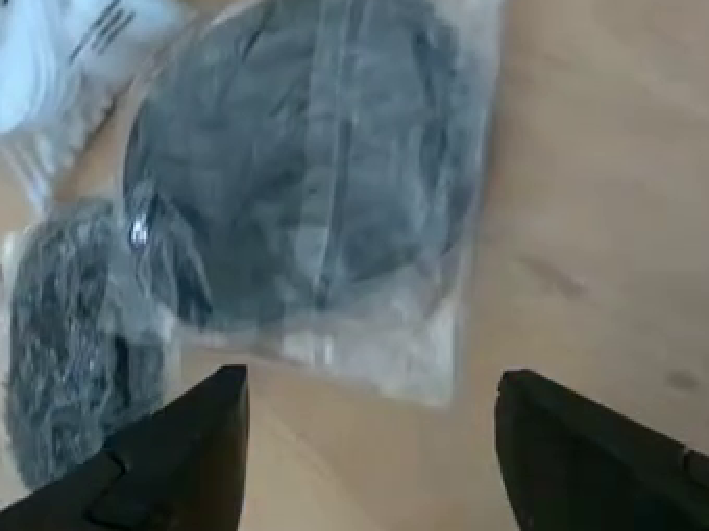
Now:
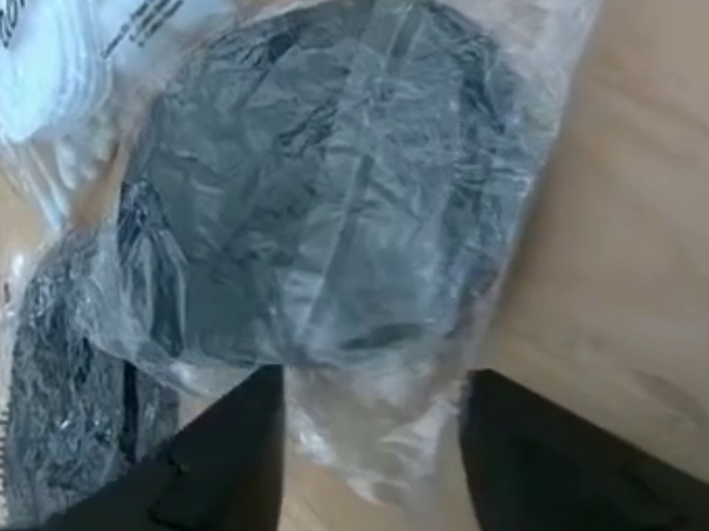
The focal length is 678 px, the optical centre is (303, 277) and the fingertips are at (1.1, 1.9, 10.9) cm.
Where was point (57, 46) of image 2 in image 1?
[29, 51]
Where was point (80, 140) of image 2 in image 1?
[56, 132]
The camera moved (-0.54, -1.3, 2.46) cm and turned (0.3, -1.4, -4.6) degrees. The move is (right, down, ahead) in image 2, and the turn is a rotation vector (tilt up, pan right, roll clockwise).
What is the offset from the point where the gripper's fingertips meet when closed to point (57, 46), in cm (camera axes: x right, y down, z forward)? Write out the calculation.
Match in image 1: (29, 51)
Lens distortion: small, but the parallax is too slight for a reliable depth
Depth by eye ≈ 16.8 cm
Right of the camera = (x - centre x) · depth / focal length = (57 - 303) · 16.8 / 678 = -6.1 cm
Down from the camera = (y - centre y) · depth / focal length = (46 - 277) · 16.8 / 678 = -5.7 cm
Offset = (right, down, depth) - fingertips = (-6.1, -5.7, 16.8) - (1.1, 1.9, 10.9) = (-7.2, -7.6, 5.9) cm
If I closed now, would that point be between the fingertips? no
